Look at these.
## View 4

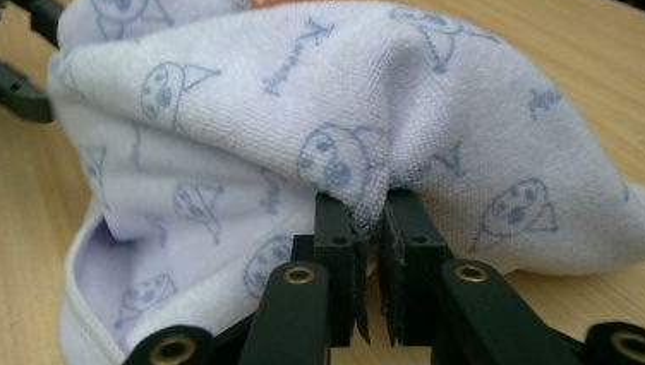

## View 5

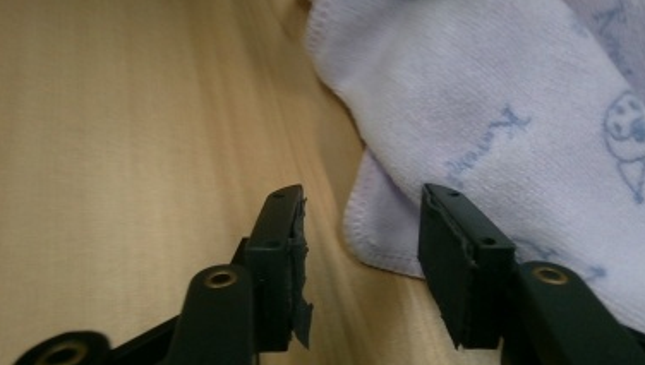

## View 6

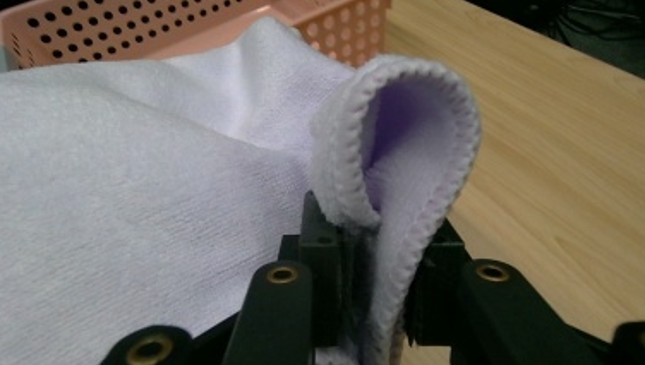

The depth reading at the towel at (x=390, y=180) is 85 millimetres.
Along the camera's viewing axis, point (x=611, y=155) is 263 millimetres out.
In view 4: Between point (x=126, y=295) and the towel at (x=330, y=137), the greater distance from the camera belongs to point (x=126, y=295).
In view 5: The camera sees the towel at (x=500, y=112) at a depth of 105 millimetres.
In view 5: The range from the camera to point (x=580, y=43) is 104 millimetres.
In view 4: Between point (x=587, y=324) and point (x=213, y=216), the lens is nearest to point (x=213, y=216).
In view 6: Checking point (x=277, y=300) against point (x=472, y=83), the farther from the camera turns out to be point (x=472, y=83).
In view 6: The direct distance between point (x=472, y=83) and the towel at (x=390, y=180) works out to 286 millimetres.
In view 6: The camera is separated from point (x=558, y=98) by 306 millimetres.
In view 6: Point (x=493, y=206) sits 249 millimetres from the camera.
